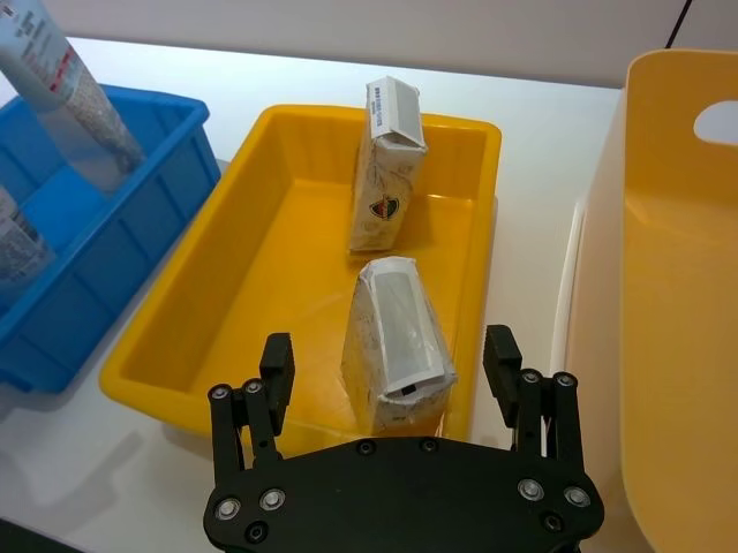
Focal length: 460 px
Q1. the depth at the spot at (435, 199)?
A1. 380 millimeters

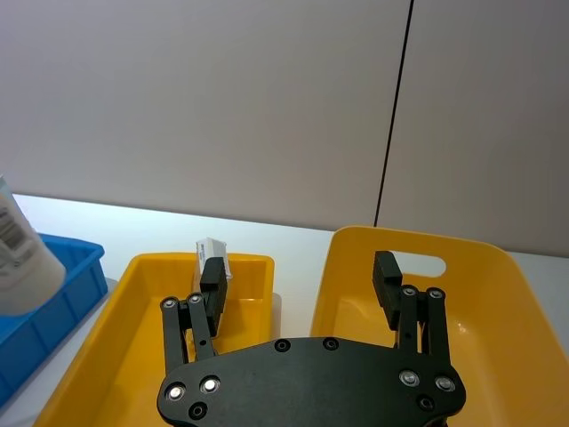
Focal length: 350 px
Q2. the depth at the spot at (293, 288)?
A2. 509 millimeters

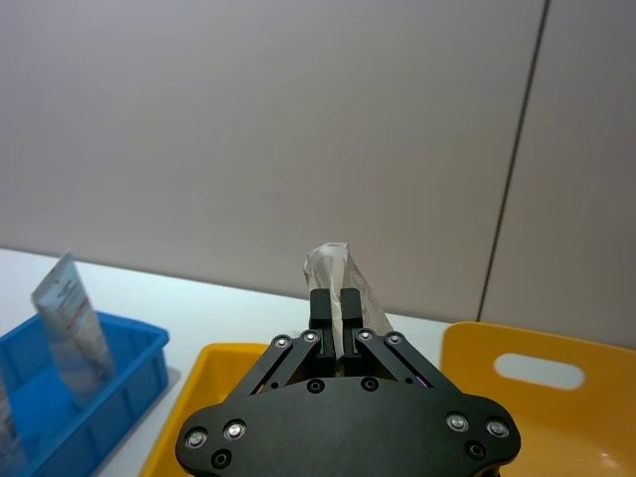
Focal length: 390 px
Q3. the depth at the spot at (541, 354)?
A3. 391 millimeters

